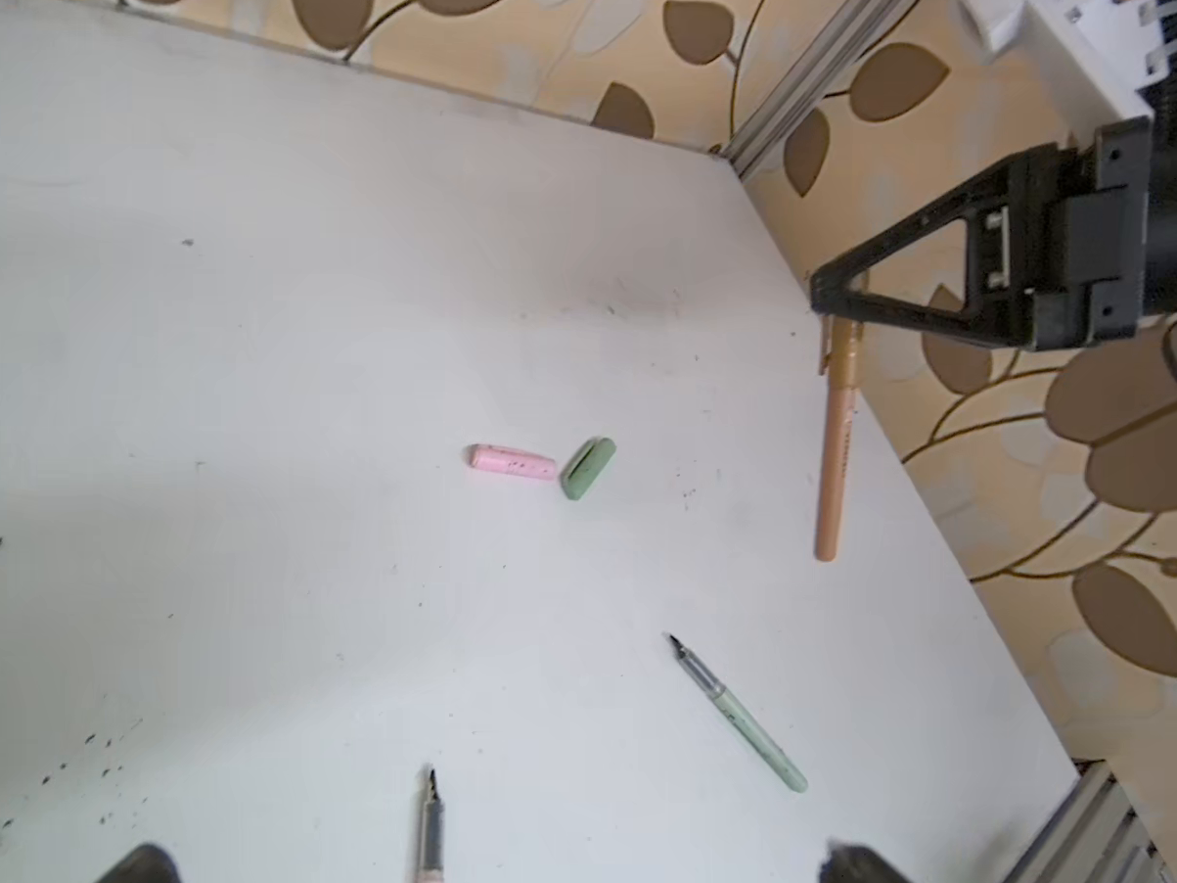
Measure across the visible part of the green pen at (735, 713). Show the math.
Actual size ≈ 12.5 cm
Opposite edges: (667, 637), (804, 790)
Apparent size = sqrt((804 - 667)^2 + (790 - 637)^2) = 205 px
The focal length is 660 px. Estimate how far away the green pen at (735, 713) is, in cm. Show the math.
Distance = focal length * actual size / apparent size = 660 * 12.5 / 205 = 40.2 cm
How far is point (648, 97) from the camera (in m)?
0.700
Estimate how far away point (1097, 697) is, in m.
0.628
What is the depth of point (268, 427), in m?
0.348
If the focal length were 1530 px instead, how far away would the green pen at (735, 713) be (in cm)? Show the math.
Distance = focal length * actual size / apparent size = 1530 * 12.5 / 205 = 93.3 cm
